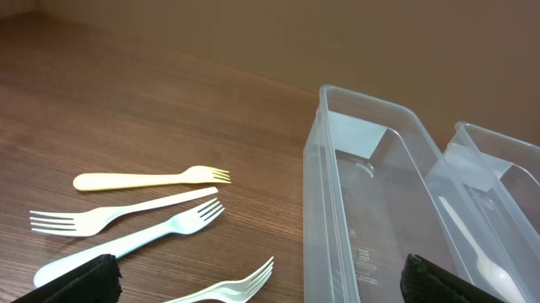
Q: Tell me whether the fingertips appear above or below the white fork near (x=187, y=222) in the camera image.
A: Below.
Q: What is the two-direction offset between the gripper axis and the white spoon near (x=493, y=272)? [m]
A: 0.192 metres right and 0.115 metres down.
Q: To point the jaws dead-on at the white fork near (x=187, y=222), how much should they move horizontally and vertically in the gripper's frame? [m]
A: 0.072 metres left and 0.104 metres down.
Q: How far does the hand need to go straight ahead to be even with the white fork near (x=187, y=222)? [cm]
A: 16.1 centimetres.
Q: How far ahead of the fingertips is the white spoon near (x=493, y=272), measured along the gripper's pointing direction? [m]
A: 0.108 metres.
